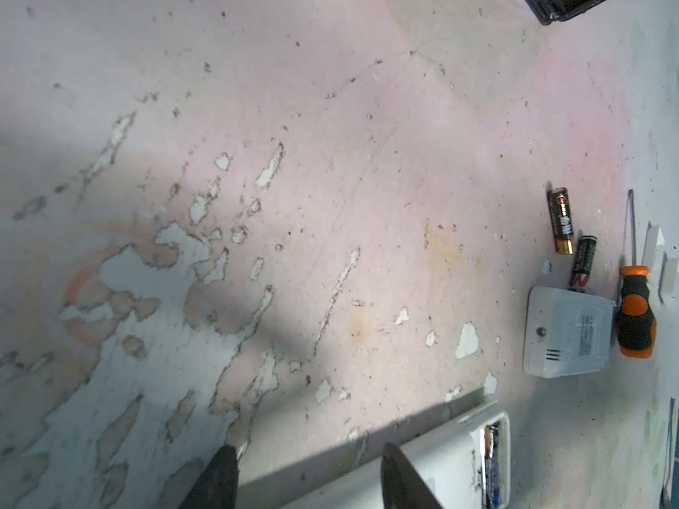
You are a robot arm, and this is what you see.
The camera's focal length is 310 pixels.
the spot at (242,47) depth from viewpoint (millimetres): 99
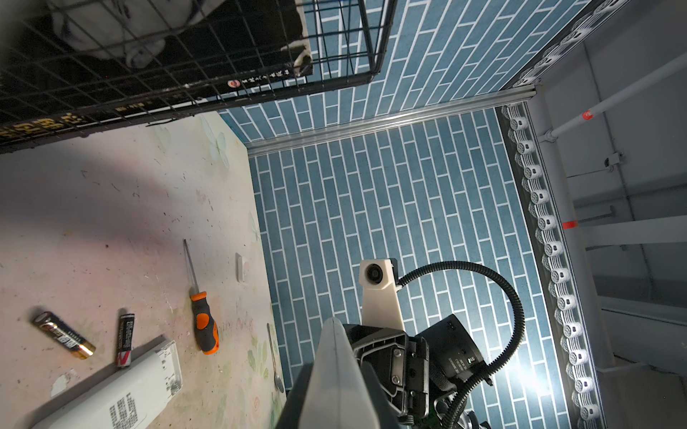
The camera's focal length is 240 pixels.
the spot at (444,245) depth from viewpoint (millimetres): 764
